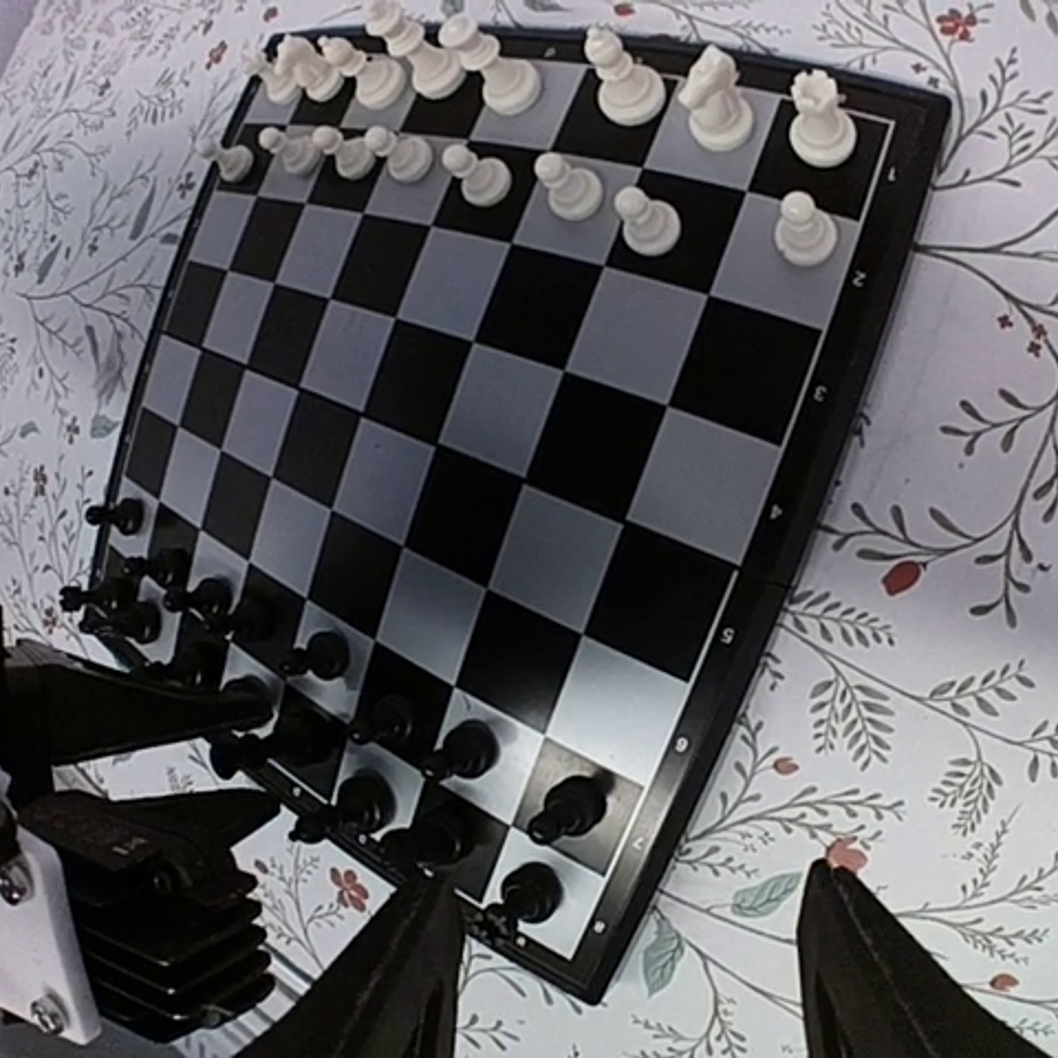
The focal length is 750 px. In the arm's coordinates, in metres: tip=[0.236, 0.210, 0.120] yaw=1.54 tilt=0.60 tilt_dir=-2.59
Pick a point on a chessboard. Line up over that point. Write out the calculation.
Chessboard: pixel (503, 452)
Where the gripper would land: (769, 730)
Offset right in the image ≈ -0.069 m
Offset up in the image ≈ 0.079 m
Image right, in the arm's axes = (cos(yaw), sin(yaw)) = (cos(1.54), sin(1.54)) = (0.031, 1.000)
Image up, in the arm's axes = (-sin(yaw), cos(yaw)) = (-1.000, 0.031)
Move = offset right × image right + offset up × image up = -0.069 × (0.031, 1.000) + 0.079 × (-1.000, 0.031) = (-0.081, -0.067) m
New position = tip + move = (0.236, 0.210) + (-0.081, -0.067) = (0.155, 0.143) m
Distance to move = √((-0.081)² + (-0.067)²) = 0.105 m
Lined up to begin with (within 0.02 m)? 0.105 ≥ 0.02, so no
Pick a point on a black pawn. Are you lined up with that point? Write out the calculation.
Black pawn: pixel (576, 805)
Where the gripper would land: (769, 730)
Offset right in the image ≈ -0.049 m
Offset up in the image ≈ -0.020 m
Image right, in the arm's axes = (cos(yaw), sin(yaw)) = (cos(1.54), sin(1.54)) = (0.031, 1.000)
Image up, in the arm's axes = (-sin(yaw), cos(yaw)) = (-1.000, 0.031)
Move = offset right × image right + offset up × image up = -0.049 × (0.031, 1.000) + (-0.020) × (-1.000, 0.031) = (0.018, -0.050) m
New position = tip + move = (0.236, 0.210) + (0.018, -0.050) = (0.254, 0.160) m
Distance to move = √(0.018² + (-0.050)²) = 0.053 m
Lined up (within 0.02 m)? 0.053 ≥ 0.02, so no
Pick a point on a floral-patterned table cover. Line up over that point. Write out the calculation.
Floral-patterned table cover: pixel (1032, 715)
Where the gripper would land: (769, 730)
Offset right in the image ≈ 0.072 m
Offset up in the image ≈ 0.003 m
Image right, in the arm's axes = (cos(yaw), sin(yaw)) = (cos(1.54), sin(1.54)) = (0.031, 1.000)
Image up, in the arm's axes = (-sin(yaw), cos(yaw)) = (-1.000, 0.031)
Move = offset right × image right + offset up × image up = 0.072 × (0.031, 1.000) + 0.003 × (-1.000, 0.031) = (-0.001, 0.072) m
New position = tip + move = (0.236, 0.210) + (-0.001, 0.072) = (0.235, 0.282) m
Distance to move = √((-0.001)² + 0.072²) = 0.072 m
Lined up to begin with (within 0.02 m)? 0.072 ≥ 0.02, so no
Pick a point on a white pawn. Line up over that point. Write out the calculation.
White pawn: pixel (576, 188)
Where the gripper would land: (769, 730)
Offset right in the image ≈ -0.043 m
Offset up in the image ≈ 0.150 m
Image right, in the arm's axes = (cos(yaw), sin(yaw)) = (cos(1.54), sin(1.54)) = (0.031, 1.000)
Image up, in the arm's axes = (-sin(yaw), cos(yaw)) = (-1.000, 0.031)
Move = offset right × image right + offset up × image up = -0.043 × (0.031, 1.000) + 0.150 × (-1.000, 0.031) = (-0.151, -0.038) m
New position = tip + move = (0.236, 0.210) + (-0.151, -0.038) = (0.085, 0.172) m
Distance to move = √((-0.151)² + (-0.038)²) = 0.156 m
Lined up to begin with (within 0.02 m)? 0.156 ≥ 0.02, so no
